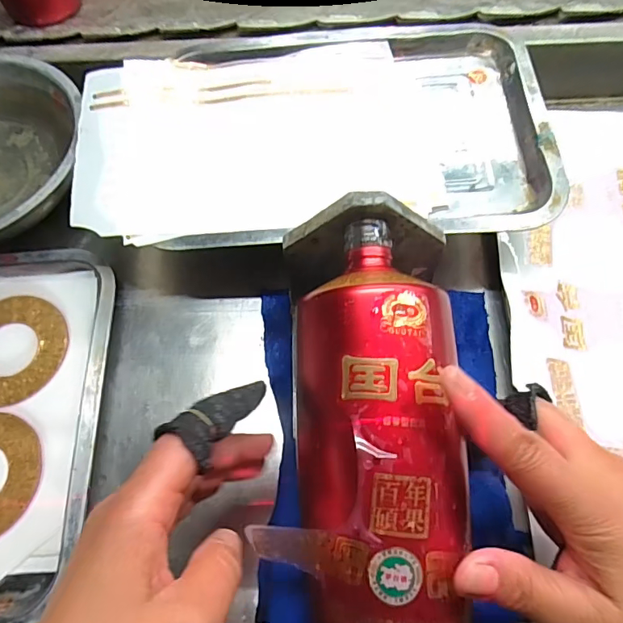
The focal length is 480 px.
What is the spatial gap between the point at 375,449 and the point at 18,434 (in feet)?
0.862

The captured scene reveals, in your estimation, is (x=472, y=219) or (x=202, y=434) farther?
(x=472, y=219)

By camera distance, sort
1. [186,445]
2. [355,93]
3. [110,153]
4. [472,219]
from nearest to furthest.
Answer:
[186,445] < [472,219] < [110,153] < [355,93]

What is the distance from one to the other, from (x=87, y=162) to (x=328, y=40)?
8.89 inches

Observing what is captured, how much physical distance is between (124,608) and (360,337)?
136 mm

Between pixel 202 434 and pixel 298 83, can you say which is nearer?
pixel 202 434

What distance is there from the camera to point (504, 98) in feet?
1.259

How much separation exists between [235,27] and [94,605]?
48.1 cm

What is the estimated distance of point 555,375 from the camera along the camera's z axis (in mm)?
329

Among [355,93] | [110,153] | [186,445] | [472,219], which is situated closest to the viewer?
[186,445]

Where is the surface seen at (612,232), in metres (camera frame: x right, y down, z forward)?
(0.242, -0.063, 0.386)

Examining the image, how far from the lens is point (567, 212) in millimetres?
394

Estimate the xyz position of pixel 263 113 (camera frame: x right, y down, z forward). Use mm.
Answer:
(-40, -165, 399)

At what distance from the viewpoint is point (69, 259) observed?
14.78 inches

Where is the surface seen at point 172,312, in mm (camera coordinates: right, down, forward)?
(-108, 1, 372)

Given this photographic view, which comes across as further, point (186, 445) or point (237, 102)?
point (237, 102)

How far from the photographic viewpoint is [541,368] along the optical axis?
1.081 ft

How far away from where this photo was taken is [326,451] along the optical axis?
0.721ft

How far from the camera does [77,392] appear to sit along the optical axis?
1.087 feet

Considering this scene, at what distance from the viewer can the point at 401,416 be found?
207mm

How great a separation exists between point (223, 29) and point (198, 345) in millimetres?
316

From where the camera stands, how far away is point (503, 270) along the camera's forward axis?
0.357 meters

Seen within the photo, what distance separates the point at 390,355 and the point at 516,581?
0.334 feet
